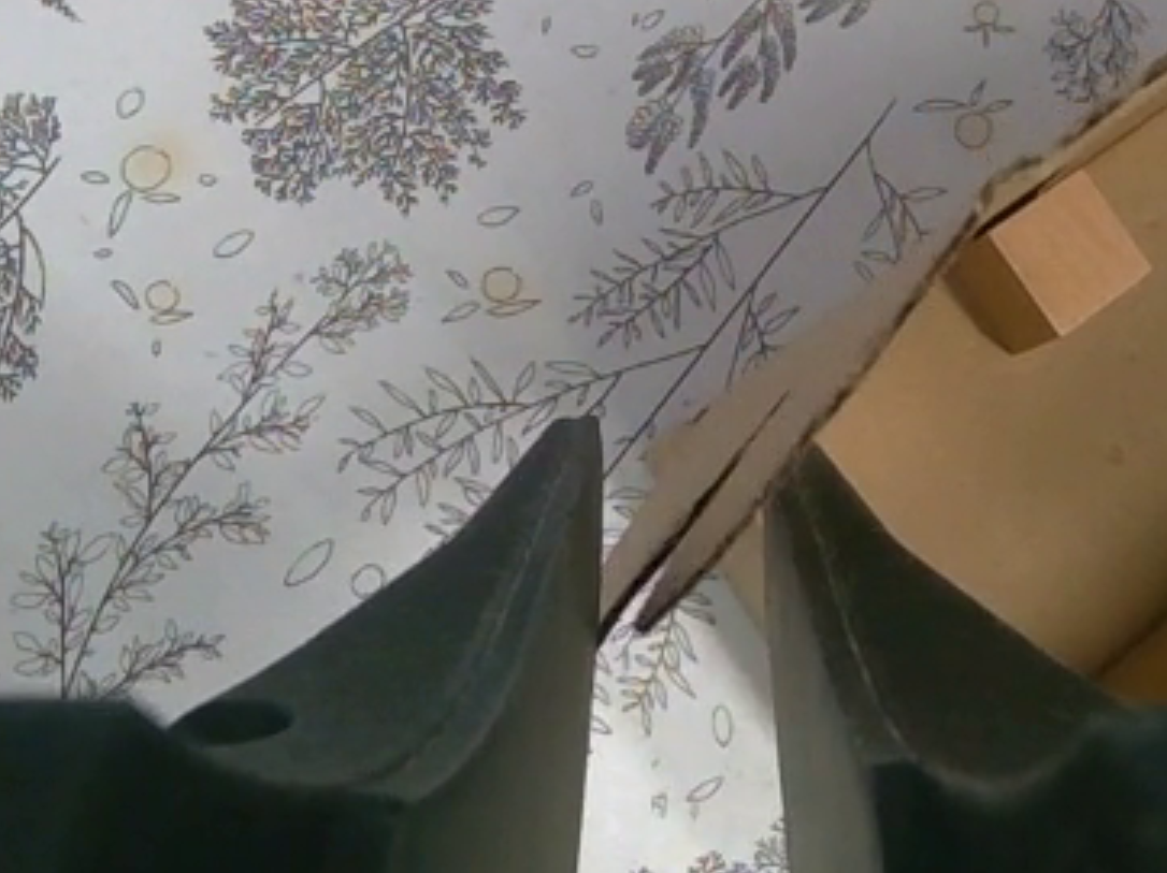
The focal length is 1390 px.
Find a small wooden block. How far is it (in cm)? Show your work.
Pixel: (1039, 275)
Edges: (975, 318), (1118, 219)
Span in pixels = sqrt((1118 - 975)**2 + (318 - 219)**2) = 174 px
Real span ~ 3.5 cm
Depth = focal length * real span / span in pixels = 1390 * 3.5 / 174 = 28.0 cm
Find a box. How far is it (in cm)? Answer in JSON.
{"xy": [1152, 446], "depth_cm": 29.4}
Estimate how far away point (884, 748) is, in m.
0.067
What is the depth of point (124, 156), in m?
0.269
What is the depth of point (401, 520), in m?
0.264
